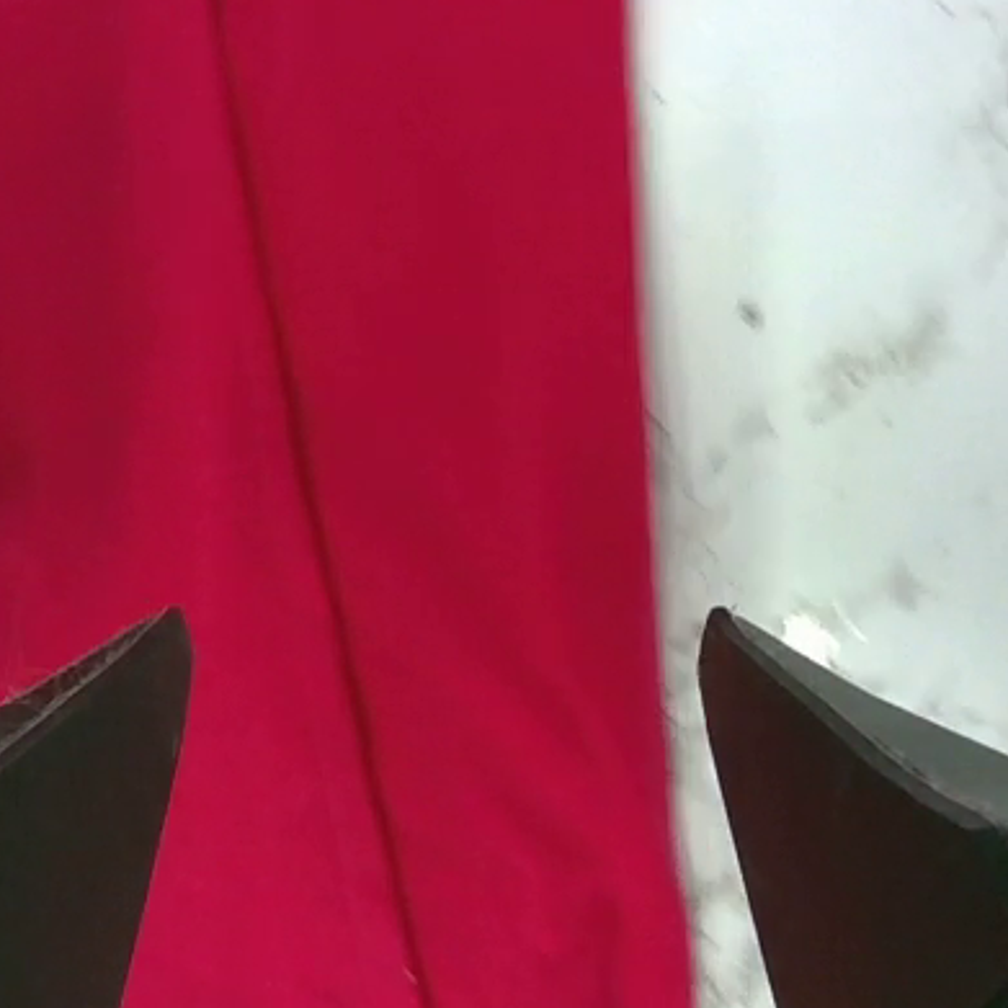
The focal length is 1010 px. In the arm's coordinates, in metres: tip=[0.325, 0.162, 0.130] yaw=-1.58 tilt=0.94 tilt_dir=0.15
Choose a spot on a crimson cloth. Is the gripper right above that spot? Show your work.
Crimson cloth: at (271, 228)
Going straight down, the gripper lands at: (541, 608)
Offset right in the image ≈ -0.072 m
Offset up in the image ≈ 0.103 m
Image right, in the arm's axes = (cos(yaw), sin(yaw)) = (cos(-1.58), sin(-1.58)) = (-0.009, -1.000)
Image up, in the arm's axes = (-sin(yaw), cos(yaw)) = (1.000, -0.009)
Move = offset right × image right + offset up × image up = -0.072 × (-0.009, -1.000) + 0.103 × (1.000, -0.009) = (0.104, 0.071) m
New position = tip + move = (0.325, 0.162) + (0.104, 0.071) = (0.429, 0.233) m
Distance to move = √(0.104² + 0.071²) = 0.126 m
Lined up (within 0.02 m)? 0.126 ≥ 0.02, so no
